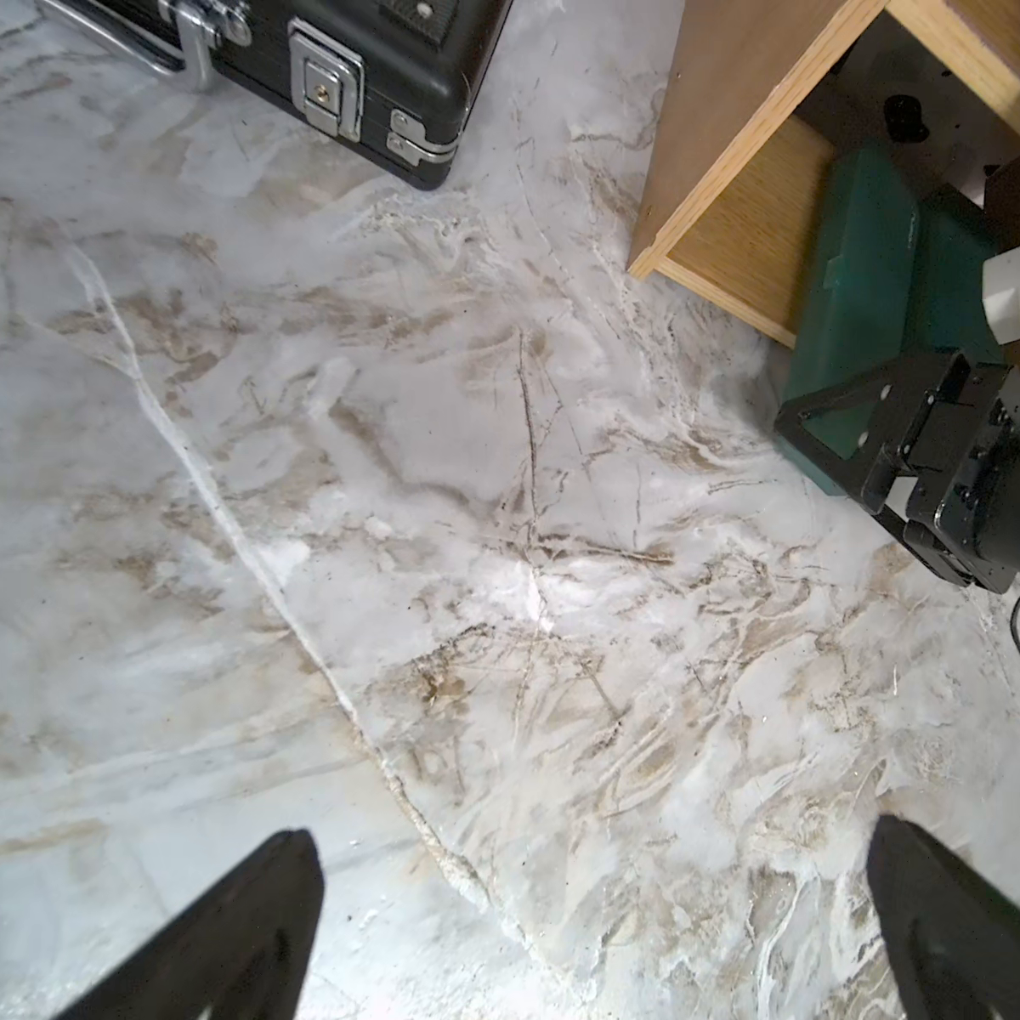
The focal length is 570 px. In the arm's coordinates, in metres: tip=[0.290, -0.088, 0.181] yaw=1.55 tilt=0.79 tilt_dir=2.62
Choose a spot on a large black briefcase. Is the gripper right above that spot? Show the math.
Large black briefcase: pixel (337, 53)
Where the gripper would land: (421, 734)
Gap right in the image ≈ -0.055 m
Gap up in the image ≈ 0.243 m
Image right, in the arm's axes = (cos(yaw), sin(yaw)) = (cos(1.55), sin(1.55)) = (0.021, 1.000)
Image up, in the arm's axes = (-sin(yaw), cos(yaw)) = (-1.000, 0.021)
Move = gap right × image right + gap up × image up = -0.055 × (0.021, 1.000) + 0.243 × (-1.000, 0.021) = (-0.244, -0.050) m
New position = tip + move = (0.290, -0.088) + (-0.244, -0.050) = (0.046, -0.138) m
Length of the move = √((-0.244)² + (-0.050)²) = 0.249 m
Lined up (within 0.02 m)? 0.249 ≥ 0.02, so no
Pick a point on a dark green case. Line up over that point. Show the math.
Dark green case: pixel (863, 265)
Where the gripper would land: (421, 734)
Gap right in the image ≈ 0.225 m
Gap up in the image ≈ 0.239 m
Image right, in the arm's axes = (cos(yaw), sin(yaw)) = (cos(1.55), sin(1.55)) = (0.021, 1.000)
Image up, in the arm's axes = (-sin(yaw), cos(yaw)) = (-1.000, 0.021)
Move = gap right × image right + gap up × image up = 0.225 × (0.021, 1.000) + 0.239 × (-1.000, 0.021) = (-0.234, 0.230) m
New position = tip + move = (0.290, -0.088) + (-0.234, 0.230) = (0.056, 0.142) m
Length of the move = √((-0.234)² + 0.230²) = 0.328 m
Lined up to begin with (within 0.02 m)? 0.328 ≥ 0.02, so no
